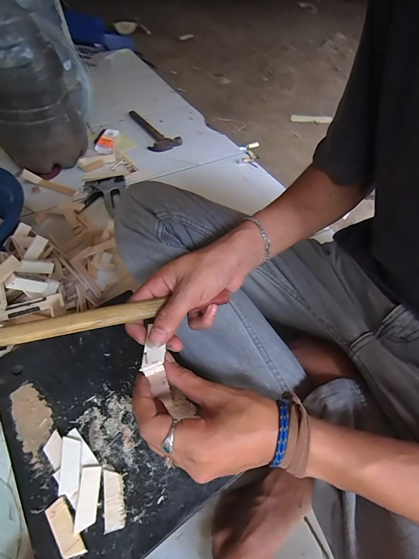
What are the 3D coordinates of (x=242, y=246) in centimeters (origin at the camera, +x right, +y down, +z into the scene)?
(3.6, -3.5, 31.6)

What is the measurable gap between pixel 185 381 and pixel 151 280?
4.20 inches

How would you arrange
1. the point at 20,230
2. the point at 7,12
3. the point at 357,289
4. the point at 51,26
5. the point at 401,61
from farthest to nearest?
the point at 51,26, the point at 7,12, the point at 20,230, the point at 357,289, the point at 401,61

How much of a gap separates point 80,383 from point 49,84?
2.328ft

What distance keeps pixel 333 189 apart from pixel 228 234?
0.160m

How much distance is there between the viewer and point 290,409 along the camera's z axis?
260 millimetres

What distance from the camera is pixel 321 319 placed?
0.389m

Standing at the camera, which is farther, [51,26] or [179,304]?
[51,26]

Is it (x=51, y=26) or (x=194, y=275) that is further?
(x=51, y=26)

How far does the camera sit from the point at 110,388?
0.355 meters

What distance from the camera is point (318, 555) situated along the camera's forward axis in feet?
1.192

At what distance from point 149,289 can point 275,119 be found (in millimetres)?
1428

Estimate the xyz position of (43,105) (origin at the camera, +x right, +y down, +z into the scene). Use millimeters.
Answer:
(-394, -413, 698)

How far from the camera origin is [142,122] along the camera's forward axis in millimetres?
1037

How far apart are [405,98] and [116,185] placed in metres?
0.684

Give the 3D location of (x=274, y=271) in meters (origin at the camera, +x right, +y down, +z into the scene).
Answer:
(0.093, -0.012, 0.419)

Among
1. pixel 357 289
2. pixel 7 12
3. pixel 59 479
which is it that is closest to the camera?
pixel 59 479

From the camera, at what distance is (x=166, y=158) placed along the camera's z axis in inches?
35.18

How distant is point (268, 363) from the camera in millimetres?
377

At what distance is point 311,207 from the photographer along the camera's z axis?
36.5 cm

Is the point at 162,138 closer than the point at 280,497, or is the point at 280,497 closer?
the point at 280,497

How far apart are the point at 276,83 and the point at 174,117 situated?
35.59 inches

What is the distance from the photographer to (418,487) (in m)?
0.214
